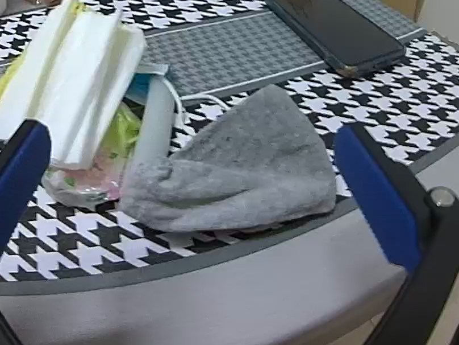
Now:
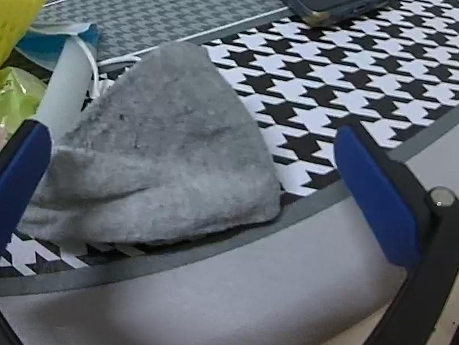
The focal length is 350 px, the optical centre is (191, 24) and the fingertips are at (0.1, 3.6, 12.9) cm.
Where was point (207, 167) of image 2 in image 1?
[290, 173]
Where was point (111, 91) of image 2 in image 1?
[220, 120]
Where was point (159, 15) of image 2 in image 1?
[220, 62]
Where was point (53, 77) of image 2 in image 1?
[146, 109]
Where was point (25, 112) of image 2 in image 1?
[128, 136]
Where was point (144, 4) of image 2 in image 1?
[205, 51]
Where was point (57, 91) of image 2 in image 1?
[151, 120]
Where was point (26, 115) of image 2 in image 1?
[129, 139]
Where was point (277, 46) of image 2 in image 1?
[319, 92]
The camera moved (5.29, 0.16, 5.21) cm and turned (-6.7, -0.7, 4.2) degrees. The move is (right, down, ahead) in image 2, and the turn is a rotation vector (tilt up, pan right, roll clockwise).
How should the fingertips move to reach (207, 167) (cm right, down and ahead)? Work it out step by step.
In image 1: (290, 173)
Lens distortion: too large to triangulate
Estimated depth ≈ 12.3 cm
Right of the camera ≈ 0.6 cm
Down from the camera ≈ 5.3 cm
Offset = (right, down, depth) - fingertips = (0.6, 5.3, 12.3) - (0.1, 3.6, 12.9) = (0.5, 1.7, -0.6) cm
If I closed now, would that point be between the fingertips? maybe
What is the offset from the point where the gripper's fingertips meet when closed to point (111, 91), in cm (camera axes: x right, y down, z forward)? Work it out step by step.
In image 1: (220, 120)
Lens distortion: small
With the camera's turn undone = (220, 120) rotated by (6.7, 0.7, -4.2) degrees = (229, 75)
Parallax in x = 229 - 111 = 118 px
Pixels from centre = 229 - 191 = 38 px
Depth = (focal length · move right - pixels from centre · move ahead) / parallax = (350 · 5.29 - 38 · 5.21) / 118 = (1851.5 - 197.98) / 118 = 1653.52 / 118 = 14.0 cm
Right of the camera ≈ -3.3 cm
Down from the camera ≈ 2.8 cm
Offset = (right, down, depth) - fingertips = (-3.3, 2.8, 14.0) - (0.1, 3.6, 12.9) = (-3.4, -0.8, 1.1) cm
If I closed now, would that point be between the fingertips? maybe
